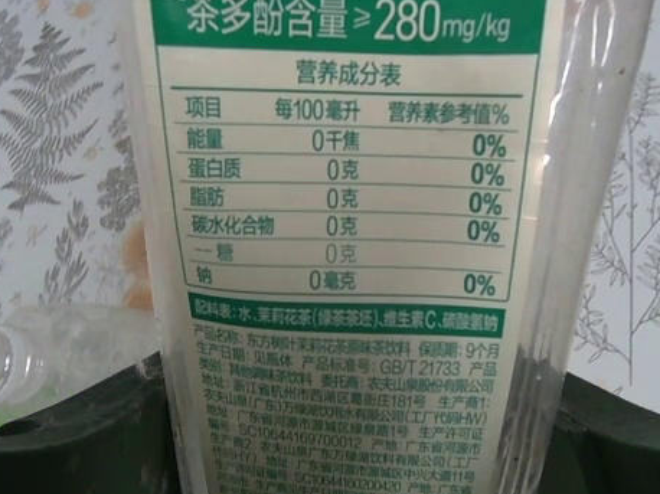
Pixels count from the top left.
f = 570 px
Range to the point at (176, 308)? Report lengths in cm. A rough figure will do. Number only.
7
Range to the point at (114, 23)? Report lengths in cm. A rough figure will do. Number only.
44
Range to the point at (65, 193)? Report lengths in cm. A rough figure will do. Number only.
42
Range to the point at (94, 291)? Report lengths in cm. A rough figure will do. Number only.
40
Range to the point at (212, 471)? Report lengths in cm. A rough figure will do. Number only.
8
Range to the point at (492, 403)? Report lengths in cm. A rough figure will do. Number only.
7
